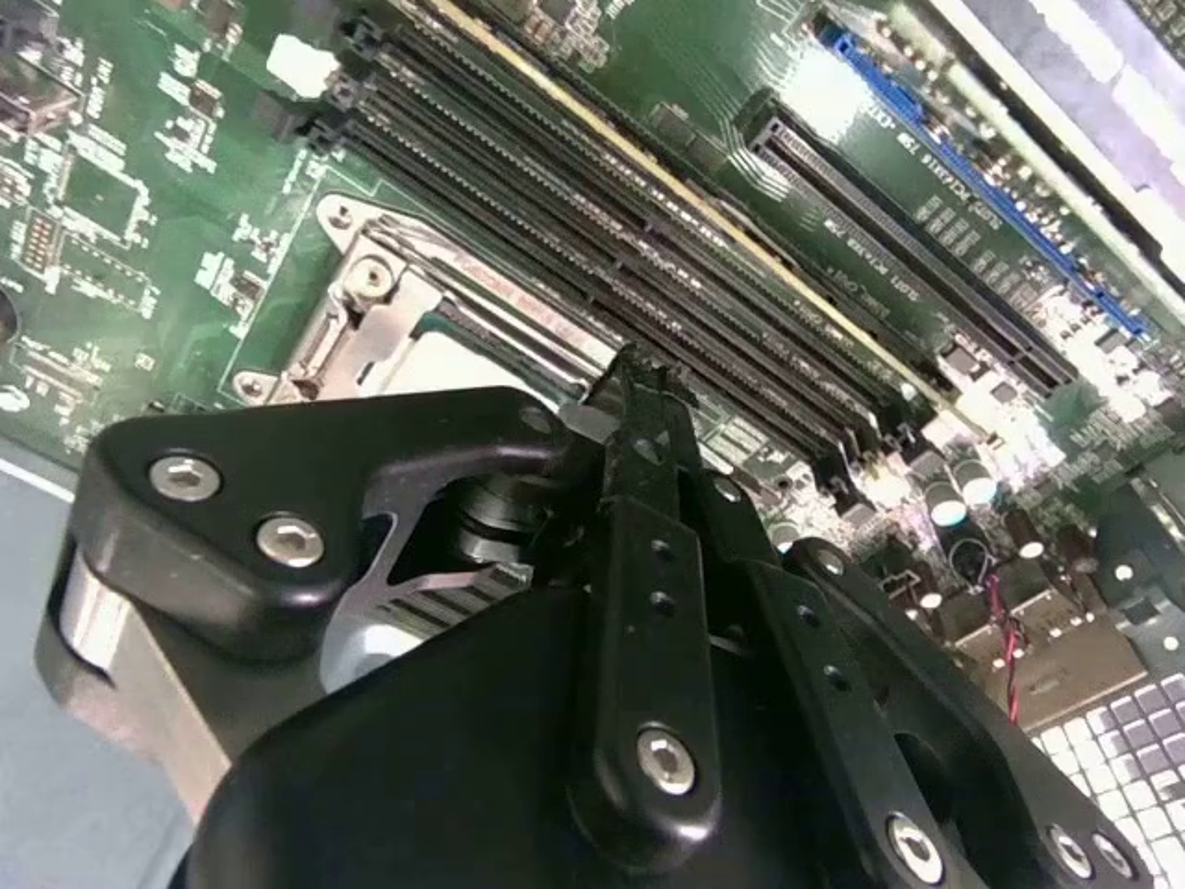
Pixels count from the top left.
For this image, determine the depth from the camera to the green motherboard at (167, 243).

About 6.5 in.

